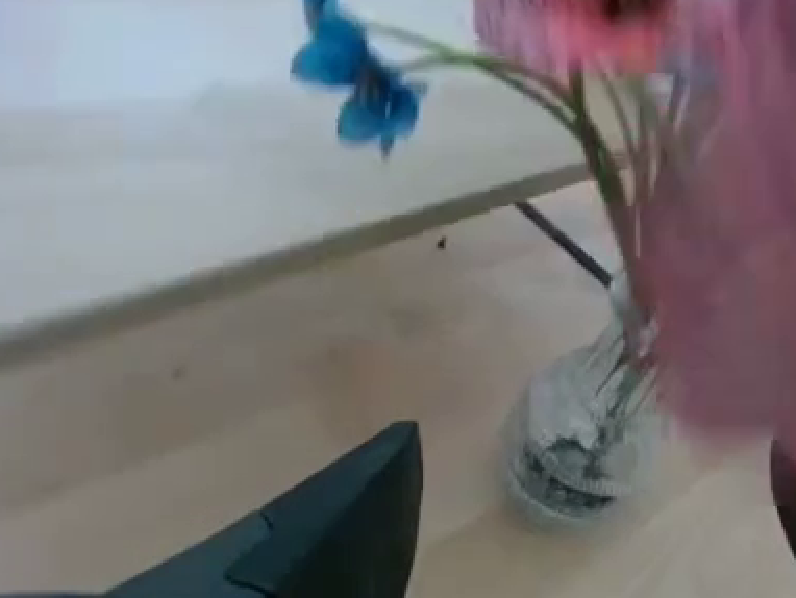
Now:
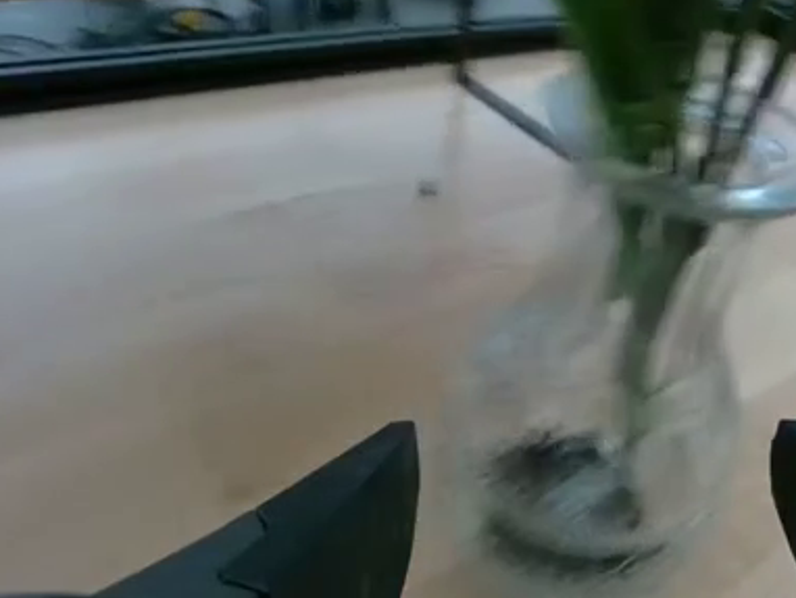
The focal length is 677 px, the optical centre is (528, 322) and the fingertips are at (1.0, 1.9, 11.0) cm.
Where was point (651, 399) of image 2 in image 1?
[623, 421]
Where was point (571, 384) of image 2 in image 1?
[591, 409]
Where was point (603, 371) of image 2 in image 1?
[607, 404]
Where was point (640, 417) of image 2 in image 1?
[618, 435]
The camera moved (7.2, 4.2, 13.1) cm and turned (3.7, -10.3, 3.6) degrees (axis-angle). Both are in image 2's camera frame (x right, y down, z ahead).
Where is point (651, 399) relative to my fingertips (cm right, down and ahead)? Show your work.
Match in image 1: (623, 421)
Lens distortion: small
With the camera's turn undone = (623, 421) rotated by (-3.7, 10.3, -3.6) degrees = (762, 461)
Parallax in x = 762 - 651 = 111 px
Pixels from centre = 762 - 528 = 234 px
Depth = (focal length * move right - pixels from centre * move ahead) / parallax = (677 * 7.2 - 234 * 13.1) / 111 = (4874.4 - 3065.4) / 111 = 1809 / 111 = 16.3 cm
Right of the camera = (x - centre x) * depth / focal length = (651 - 528) * 16.3 / 677 = 3.0 cm
Down from the camera = (y - centre y) * depth / focal length = (399 - 322) * 16.3 / 677 = 1.9 cm
From the fingertips = (right, down, depth) - fingertips = (3.0, 1.9, 16.3) - (1.0, 1.9, 11.0) = (2.0, 0.0, 5.3) cm
Would closing now pinch that exact spot? no
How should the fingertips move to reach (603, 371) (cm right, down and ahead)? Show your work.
Match in image 1: (607, 404)
Lens distortion: small
With the camera's turn undone = (607, 404) rotated by (-3.7, 10.3, -3.6) degrees = (743, 444)
Parallax in x = 743 - 603 = 140 px
Pixels from centre = 743 - 528 = 215 px
Depth = (focal length * move right - pixels from centre * move ahead) / parallax = (677 * 7.2 - 215 * 13.1) / 140 = (4874.4 - 2816.5) / 140 = 2057.9 / 140 = 14.7 cm
Right of the camera = (x - centre x) * depth / focal length = (603 - 528) * 14.7 / 677 = 1.6 cm
Down from the camera = (y - centre y) * depth / focal length = (371 - 322) * 14.7 / 677 = 1.1 cm
From the fingertips = (right, down, depth) - fingertips = (1.6, 1.1, 14.7) - (1.0, 1.9, 11.0) = (0.6, -0.8, 3.7) cm
Would closing now pinch that exact spot? no
